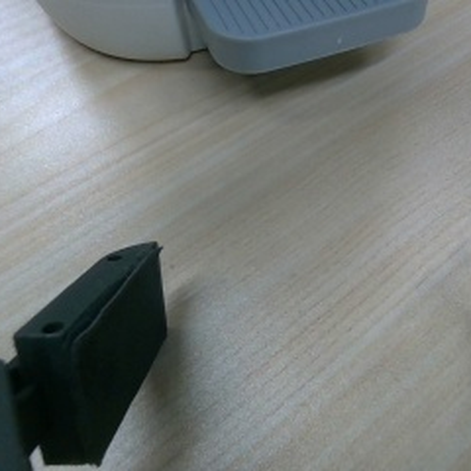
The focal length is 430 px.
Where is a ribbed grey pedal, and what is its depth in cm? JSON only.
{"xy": [265, 34], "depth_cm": 11.1}
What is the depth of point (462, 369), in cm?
9.9
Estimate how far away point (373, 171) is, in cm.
12.6
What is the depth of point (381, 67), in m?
0.148
